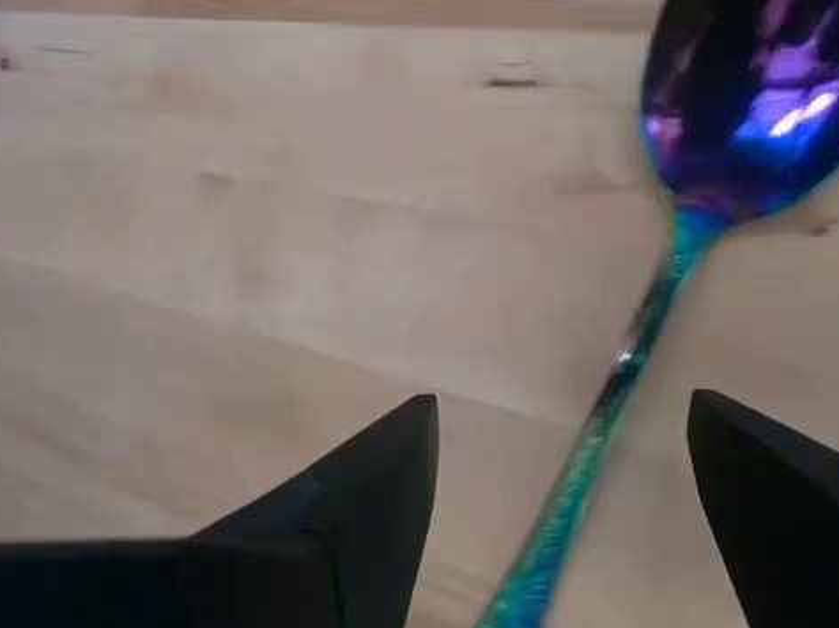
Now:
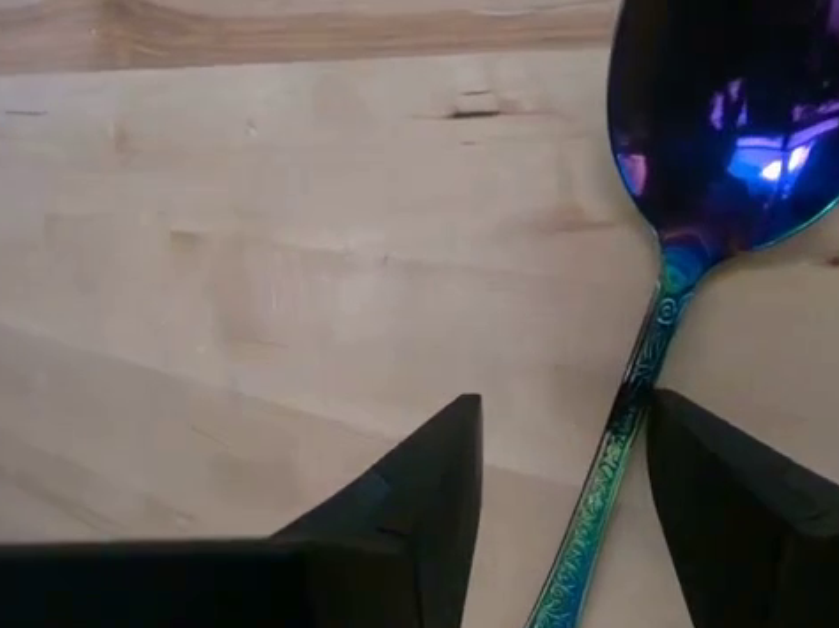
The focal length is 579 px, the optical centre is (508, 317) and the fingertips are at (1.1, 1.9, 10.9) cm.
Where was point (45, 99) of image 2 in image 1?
[84, 39]
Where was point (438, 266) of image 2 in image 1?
[461, 220]
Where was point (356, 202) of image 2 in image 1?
[389, 157]
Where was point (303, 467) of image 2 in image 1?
[311, 408]
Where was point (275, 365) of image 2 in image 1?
[290, 307]
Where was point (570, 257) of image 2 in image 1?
[587, 216]
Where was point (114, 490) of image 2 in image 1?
[108, 428]
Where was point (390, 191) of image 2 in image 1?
[423, 148]
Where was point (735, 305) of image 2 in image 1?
[734, 266]
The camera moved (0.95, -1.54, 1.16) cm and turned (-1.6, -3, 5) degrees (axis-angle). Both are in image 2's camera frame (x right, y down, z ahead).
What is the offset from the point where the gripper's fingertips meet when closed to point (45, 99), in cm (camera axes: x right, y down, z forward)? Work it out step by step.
Same point in image 1: (84, 39)
Lens distortion: small
Without the rotation = (84, 39) rotated by (1.6, 3, -5) degrees = (102, 66)
Disparity in x = 102 - 45 = 57 px
Pixels from centre = 102 - 508 = -406 px
Depth = (focal length * move right - pixels from centre * move ahead) / disparity = (579 * 0.95 - (-406) * 1.16) / 57 = (550.05 - (-470.96)) / 57 = 1021.01 / 57 = 17.9 cm
Right of the camera ≈ -14.5 cm
Down from the camera ≈ -6.8 cm
From the fingertips = (right, down, depth) - fingertips = (-14.5, -6.8, 17.9) - (1.1, 1.9, 10.9) = (-15.6, -8.7, 7.0) cm
Between the fingers? no
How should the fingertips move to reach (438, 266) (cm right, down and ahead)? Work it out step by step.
Same point in image 1: (461, 220)
Lens distortion: small
Without the rotation = (461, 220) rotated by (1.6, 3, -5) degrees = (482, 207)
Disparity in y = 207 - 266 = -59 px
Pixels from centre = 207 - 317 = -110 px
Depth = (focal length * move down - pixels from centre * move ahead) / disparity = (579 * (-1.54) - (-110) * 1.16) / (-59) = (-891.66 - (-127.6)) / (-59) = -764.06 / (-59) = 13.0 cm
Right of the camera = (x - centre x) * depth / focal length = (438 - 508) * 13.0 / 579 = -1.6 cm
Down from the camera = (y - centre y) * depth / focal length = (266 - 317) * 13.0 / 579 = -1.1 cm
From the fingertips = (right, down, depth) - fingertips = (-1.6, -1.1, 13.0) - (1.1, 1.9, 10.9) = (-2.7, -3.0, 2.1) cm
Between the fingers? no
